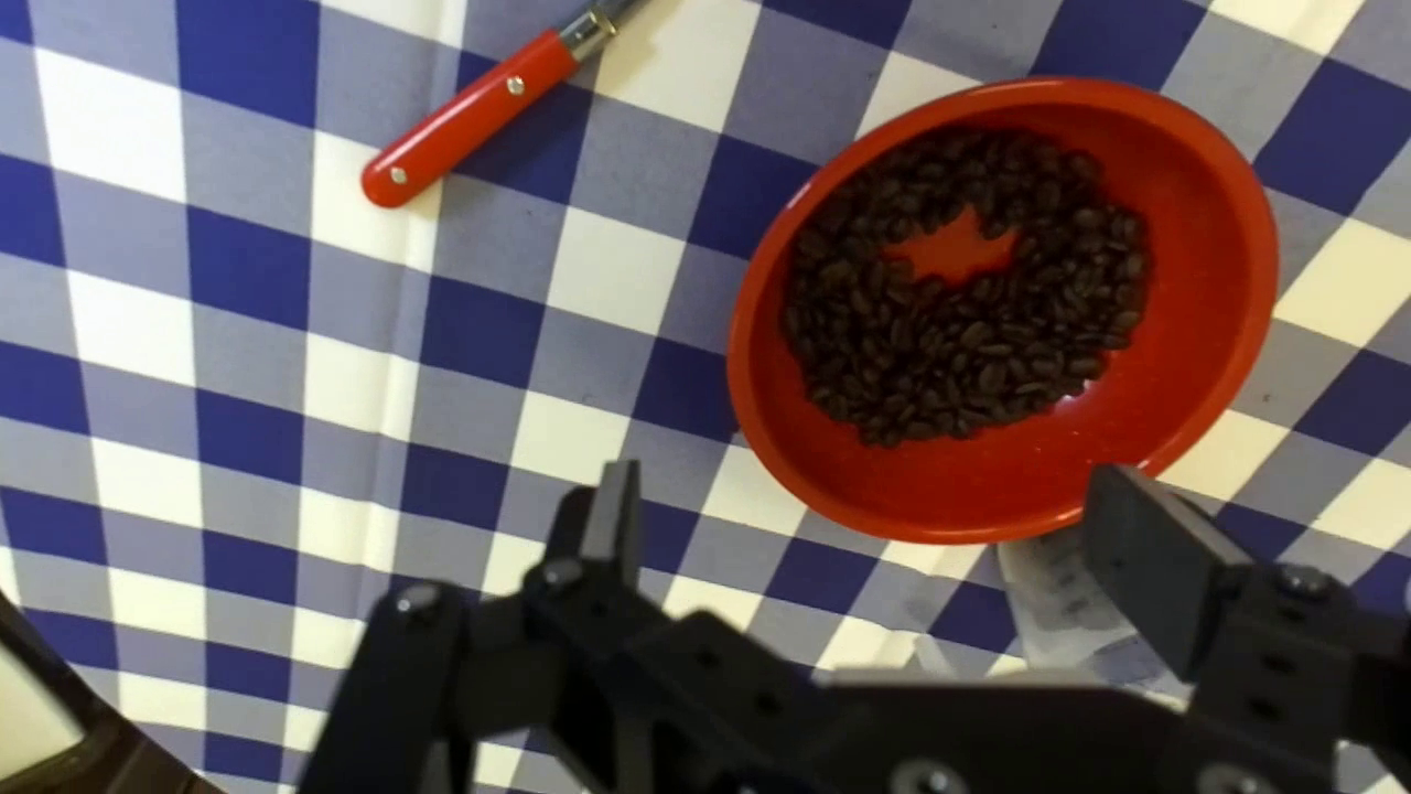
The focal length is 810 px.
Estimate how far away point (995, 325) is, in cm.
30.6
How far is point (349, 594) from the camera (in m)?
0.400
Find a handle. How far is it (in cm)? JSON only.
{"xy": [458, 128], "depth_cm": 26.3}
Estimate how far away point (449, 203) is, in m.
0.289
